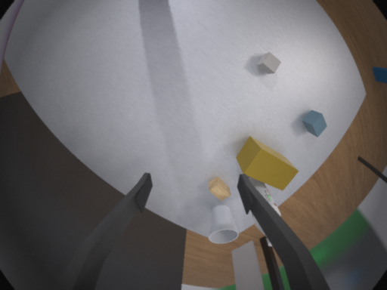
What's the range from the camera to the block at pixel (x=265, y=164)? ~8.9 in
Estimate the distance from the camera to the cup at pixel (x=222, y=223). ~11.3 in
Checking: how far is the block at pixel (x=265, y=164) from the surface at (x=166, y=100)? ~8.4 in
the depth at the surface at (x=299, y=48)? ~7.4 in
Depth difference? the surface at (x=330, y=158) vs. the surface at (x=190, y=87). ~35.1 in
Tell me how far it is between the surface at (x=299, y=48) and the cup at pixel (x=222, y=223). ~16.4 in
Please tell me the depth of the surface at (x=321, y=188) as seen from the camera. ~51.6 in
